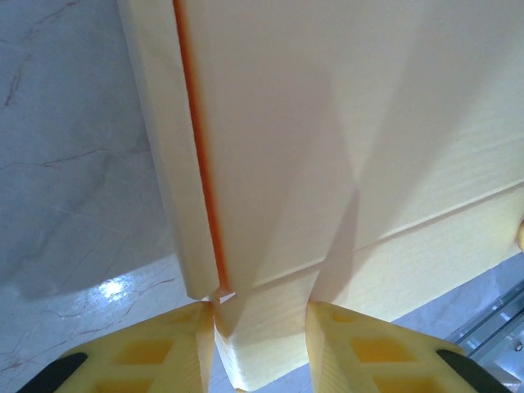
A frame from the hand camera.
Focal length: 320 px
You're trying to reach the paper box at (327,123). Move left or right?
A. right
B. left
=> A.
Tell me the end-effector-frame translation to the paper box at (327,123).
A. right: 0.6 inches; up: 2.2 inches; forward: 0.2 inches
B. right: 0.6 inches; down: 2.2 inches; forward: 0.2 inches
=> A.
